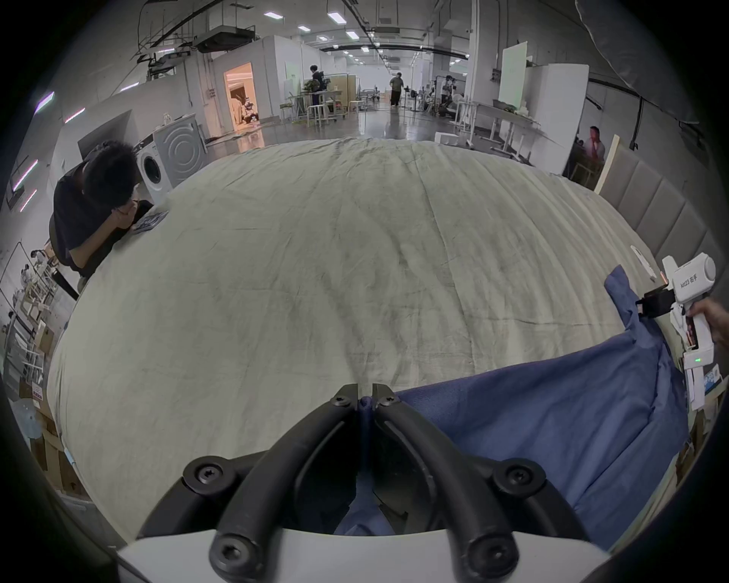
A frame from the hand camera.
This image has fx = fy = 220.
What's the 3D distance the spot at 230,442 to the spot at 523,371? Use centimetres.
24.4 centimeters
Estimate the distance between the camera and the spot at 523,371. Use centimetres.
13.2 centimeters
Hey, which is nearer the camera, the spot at 230,442 or the spot at 444,175?
the spot at 230,442
Along the camera's optical axis, how much farther is the spot at 322,127 than the spot at 315,330? Use centimetres.
325.9 centimeters
Compared with the spot at 266,197, is the spot at 452,433 closer to the camera? Reply YES or NO.
YES
